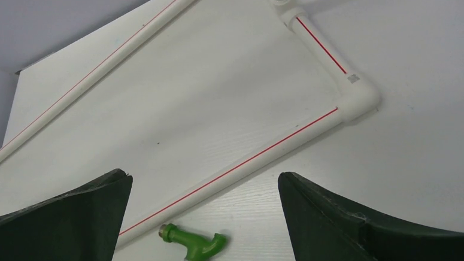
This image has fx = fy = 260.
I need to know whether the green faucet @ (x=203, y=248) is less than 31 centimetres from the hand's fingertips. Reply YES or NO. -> YES
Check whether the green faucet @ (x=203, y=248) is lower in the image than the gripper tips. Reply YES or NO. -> YES
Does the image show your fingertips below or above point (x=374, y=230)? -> above
